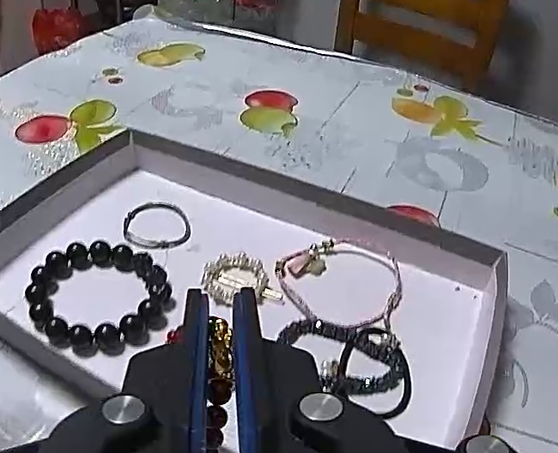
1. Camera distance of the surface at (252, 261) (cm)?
It's roughly 34.5 cm from the lens.
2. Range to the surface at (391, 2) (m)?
That's 1.167 m.
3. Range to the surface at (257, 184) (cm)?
It's about 37.4 cm away.
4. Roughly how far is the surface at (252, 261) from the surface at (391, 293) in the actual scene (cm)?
About 9.2 cm.
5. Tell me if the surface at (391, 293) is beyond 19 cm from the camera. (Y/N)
Y.
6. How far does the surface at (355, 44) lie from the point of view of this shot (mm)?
It's roughly 1296 mm from the lens.
